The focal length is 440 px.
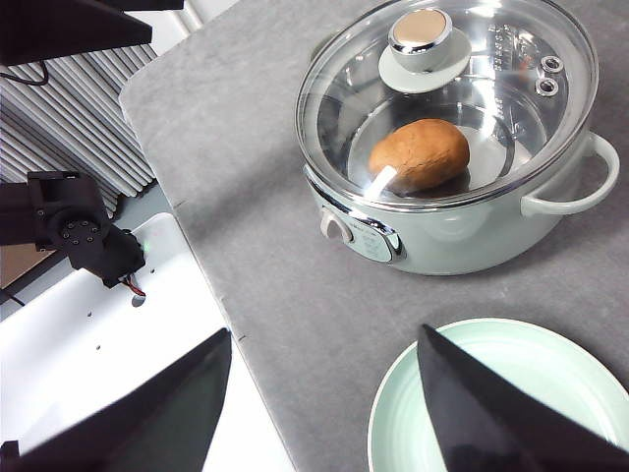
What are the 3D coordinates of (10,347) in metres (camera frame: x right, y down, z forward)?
(-0.401, 0.145, 0.570)

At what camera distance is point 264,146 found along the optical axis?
1.967 ft

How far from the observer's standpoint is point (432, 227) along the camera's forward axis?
33.8 centimetres

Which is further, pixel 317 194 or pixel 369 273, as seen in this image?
pixel 369 273

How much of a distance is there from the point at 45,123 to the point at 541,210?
158.5cm

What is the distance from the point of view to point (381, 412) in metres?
0.37

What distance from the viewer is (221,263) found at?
1.734ft

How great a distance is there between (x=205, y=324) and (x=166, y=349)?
5.2 centimetres

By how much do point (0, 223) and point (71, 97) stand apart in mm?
1205

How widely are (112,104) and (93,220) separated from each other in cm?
122.1

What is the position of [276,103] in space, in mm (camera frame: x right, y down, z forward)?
(-65, -187, 632)

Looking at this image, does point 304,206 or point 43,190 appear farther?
point 304,206

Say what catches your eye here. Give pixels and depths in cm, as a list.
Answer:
- potato (420,153): 38.8 cm
- lid (511,58): 39.5 cm
- green plate (550,379): 35.6 cm

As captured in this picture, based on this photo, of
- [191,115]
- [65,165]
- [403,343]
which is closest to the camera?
[403,343]

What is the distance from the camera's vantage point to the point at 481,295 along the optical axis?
16.33 inches

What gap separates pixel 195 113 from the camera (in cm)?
68.0

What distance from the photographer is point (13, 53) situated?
0.28 m

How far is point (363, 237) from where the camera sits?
37.9 centimetres
